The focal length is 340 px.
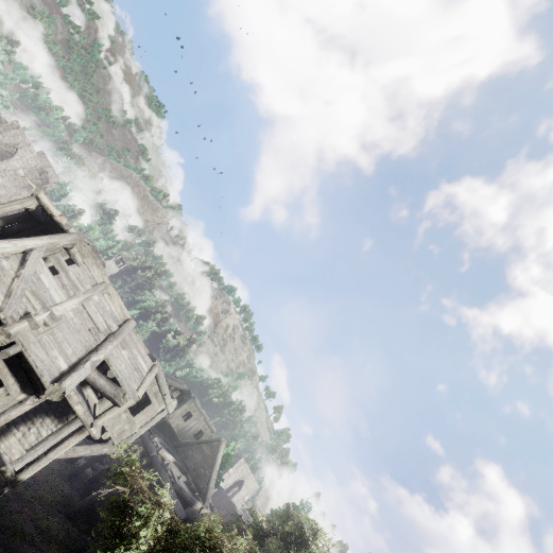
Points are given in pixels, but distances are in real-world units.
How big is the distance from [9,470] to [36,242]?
793cm

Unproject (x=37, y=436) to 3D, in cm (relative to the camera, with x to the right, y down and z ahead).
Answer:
(-981, 654, 1469)

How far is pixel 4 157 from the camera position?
1910 inches

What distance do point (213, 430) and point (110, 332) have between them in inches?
1000

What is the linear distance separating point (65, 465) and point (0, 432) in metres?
15.1

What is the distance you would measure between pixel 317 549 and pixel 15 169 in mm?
46496

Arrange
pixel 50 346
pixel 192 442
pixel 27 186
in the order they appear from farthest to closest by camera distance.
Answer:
pixel 27 186 > pixel 192 442 > pixel 50 346

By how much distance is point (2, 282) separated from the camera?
10.6 m

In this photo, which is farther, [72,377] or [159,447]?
[159,447]

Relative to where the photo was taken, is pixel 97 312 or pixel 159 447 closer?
pixel 97 312

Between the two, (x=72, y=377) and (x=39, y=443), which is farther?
(x=39, y=443)

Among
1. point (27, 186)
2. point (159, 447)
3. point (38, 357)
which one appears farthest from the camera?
point (27, 186)

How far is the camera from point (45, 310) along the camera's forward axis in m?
11.6

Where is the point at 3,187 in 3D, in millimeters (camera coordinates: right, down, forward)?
(-30652, -10107, 39302)

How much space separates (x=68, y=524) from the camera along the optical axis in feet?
63.5

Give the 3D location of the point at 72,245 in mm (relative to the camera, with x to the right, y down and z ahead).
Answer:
(-9140, -1415, 15636)

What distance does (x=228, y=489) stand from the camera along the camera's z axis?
5641 cm

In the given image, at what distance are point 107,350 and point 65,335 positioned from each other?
1705 millimetres

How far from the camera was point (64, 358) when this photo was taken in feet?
37.9

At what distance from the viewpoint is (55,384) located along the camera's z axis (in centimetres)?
1050

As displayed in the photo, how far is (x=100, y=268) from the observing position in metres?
15.9

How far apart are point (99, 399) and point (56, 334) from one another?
5488 millimetres

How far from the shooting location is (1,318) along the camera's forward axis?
9.97 m
